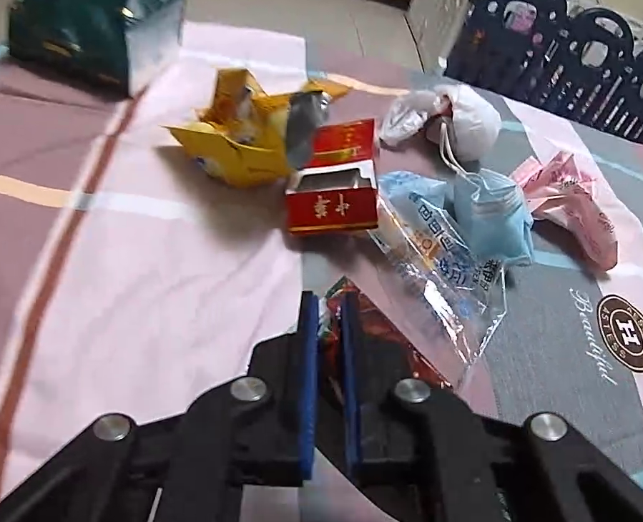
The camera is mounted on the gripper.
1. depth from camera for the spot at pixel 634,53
1309mm
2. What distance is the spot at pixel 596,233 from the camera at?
338mm
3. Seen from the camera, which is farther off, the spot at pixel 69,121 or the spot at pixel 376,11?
the spot at pixel 376,11
